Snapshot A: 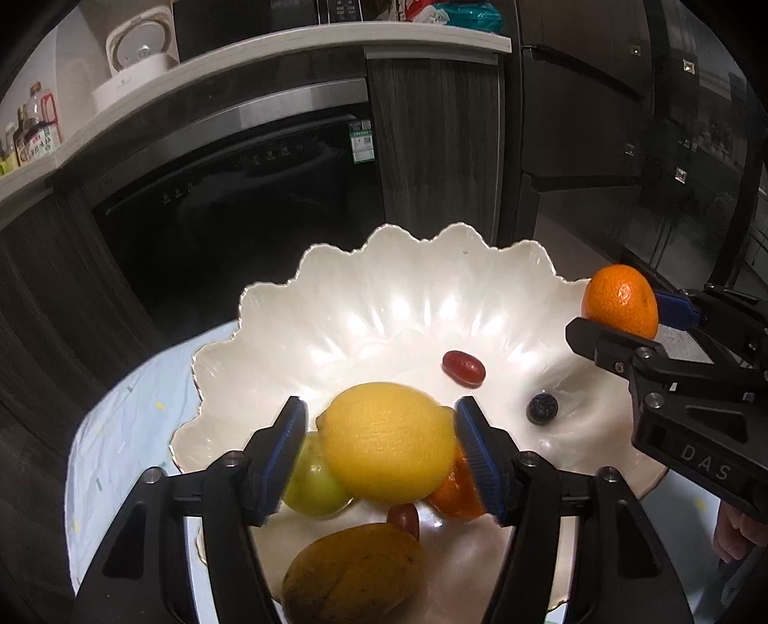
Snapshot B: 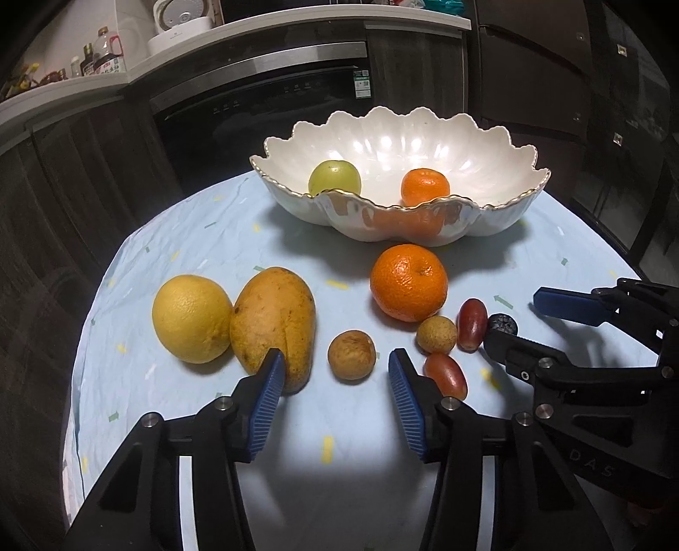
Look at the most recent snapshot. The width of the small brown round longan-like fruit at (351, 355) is 2.5 cm.
